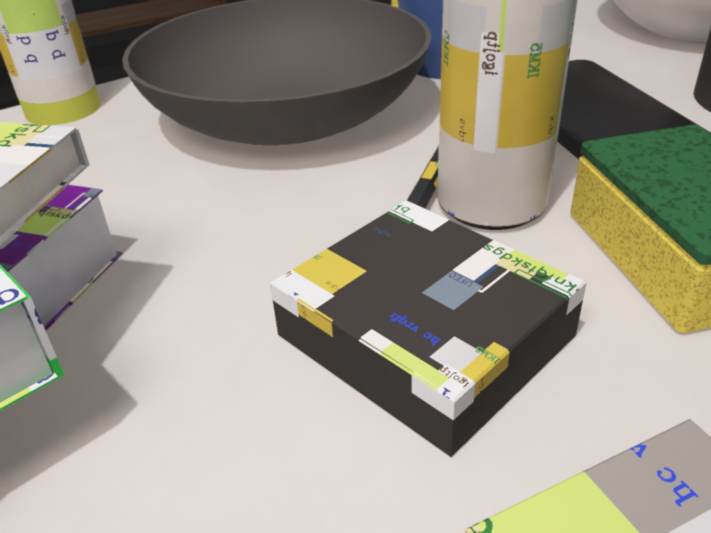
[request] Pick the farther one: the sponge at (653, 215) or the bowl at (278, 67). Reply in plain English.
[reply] I'd go with the bowl.
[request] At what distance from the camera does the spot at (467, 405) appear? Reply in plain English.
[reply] The depth is 20.7 centimeters.
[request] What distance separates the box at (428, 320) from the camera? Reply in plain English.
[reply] Looks like 22.7 centimeters.
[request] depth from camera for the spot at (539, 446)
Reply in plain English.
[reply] Roughly 21.7 centimeters.
